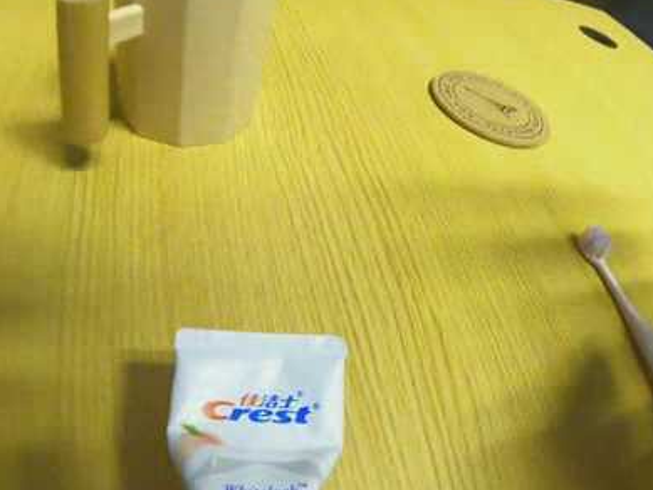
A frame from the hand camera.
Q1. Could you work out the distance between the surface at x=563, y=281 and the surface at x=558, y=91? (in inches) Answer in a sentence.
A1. That's roughly 9 in.

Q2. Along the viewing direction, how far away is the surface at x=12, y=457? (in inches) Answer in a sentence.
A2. Its depth is about 6 in.

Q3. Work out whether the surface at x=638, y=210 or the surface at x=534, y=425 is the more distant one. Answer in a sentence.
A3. The surface at x=638, y=210 is farther.

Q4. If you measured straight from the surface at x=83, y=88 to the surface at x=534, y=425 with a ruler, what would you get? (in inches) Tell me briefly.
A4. 10 in

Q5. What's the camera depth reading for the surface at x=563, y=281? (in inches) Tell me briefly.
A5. 10 in, roughly.

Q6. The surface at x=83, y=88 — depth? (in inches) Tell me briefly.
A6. Close to 8 in.

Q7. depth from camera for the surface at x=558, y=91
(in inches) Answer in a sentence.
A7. It's about 16 in away.

